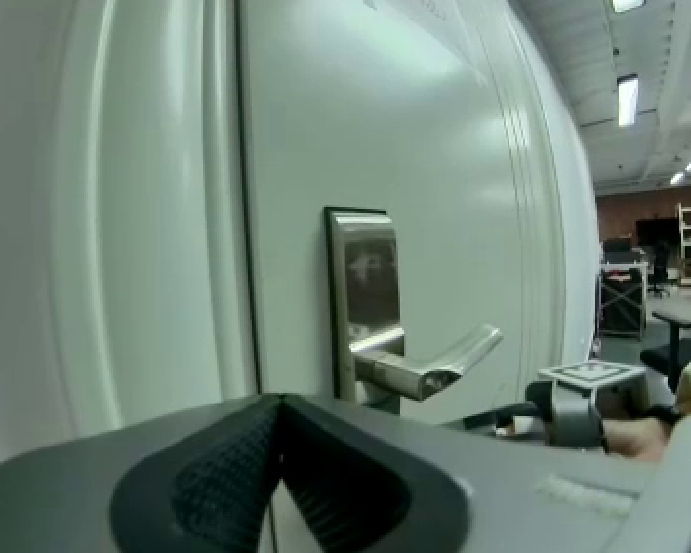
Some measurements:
<question>Who's farther from the camera here, the surface at 469,75 or the surface at 213,223? Return JSON.</question>
<answer>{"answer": "surface at 469,75"}</answer>
<question>Ranking the surface at 49,217 and the surface at 373,77 by distance from the camera, which comes out farther? Return JSON.</question>
<answer>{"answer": "surface at 373,77"}</answer>
<question>The surface at 490,346 further away than the surface at 440,71? Return JSON.</question>
<answer>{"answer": false}</answer>
<question>the depth at the surface at 274,96 (centimetres)? Return JSON.</question>
<answer>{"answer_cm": 18.1}</answer>
<question>Quick check: how far is the surface at 274,96 from the surface at 469,75 (centimetres)? Return JSON.</question>
<answer>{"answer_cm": 41.6}</answer>
